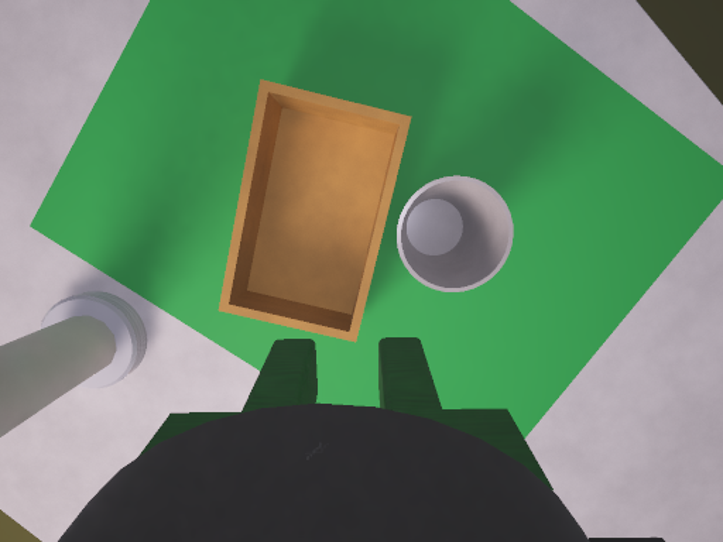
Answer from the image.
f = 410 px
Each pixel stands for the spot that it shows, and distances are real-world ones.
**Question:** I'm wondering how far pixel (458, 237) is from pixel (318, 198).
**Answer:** 13.0 cm

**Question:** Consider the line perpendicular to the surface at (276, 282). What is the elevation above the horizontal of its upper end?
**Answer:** 90 deg

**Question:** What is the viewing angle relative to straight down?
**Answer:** 10 deg

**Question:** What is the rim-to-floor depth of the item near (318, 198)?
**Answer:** 5.0 cm

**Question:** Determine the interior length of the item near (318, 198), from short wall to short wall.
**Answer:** 16.4 cm

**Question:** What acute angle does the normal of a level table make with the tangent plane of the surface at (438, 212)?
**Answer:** 90 deg

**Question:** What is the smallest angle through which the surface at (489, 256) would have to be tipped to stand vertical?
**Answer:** 8 deg

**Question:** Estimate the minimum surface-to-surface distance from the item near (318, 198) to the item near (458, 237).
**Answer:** 1.1 cm

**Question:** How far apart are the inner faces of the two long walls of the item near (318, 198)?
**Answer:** 9.9 cm

